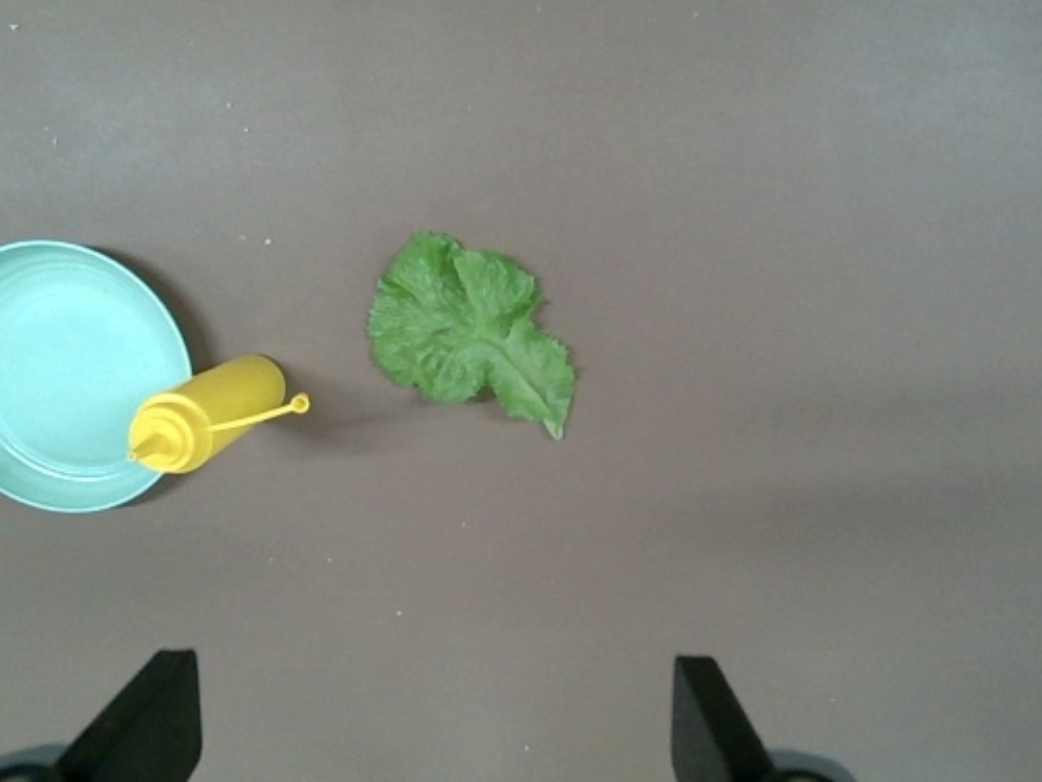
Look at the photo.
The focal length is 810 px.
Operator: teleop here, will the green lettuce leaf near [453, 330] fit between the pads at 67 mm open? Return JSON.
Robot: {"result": false}
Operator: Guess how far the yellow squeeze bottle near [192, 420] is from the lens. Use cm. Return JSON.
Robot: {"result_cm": 44.4}
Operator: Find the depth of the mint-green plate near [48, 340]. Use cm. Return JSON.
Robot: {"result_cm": 58.8}
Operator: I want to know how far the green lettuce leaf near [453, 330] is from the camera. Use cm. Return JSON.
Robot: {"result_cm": 56.4}
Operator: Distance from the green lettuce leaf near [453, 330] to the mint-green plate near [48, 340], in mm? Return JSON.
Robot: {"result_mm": 299}
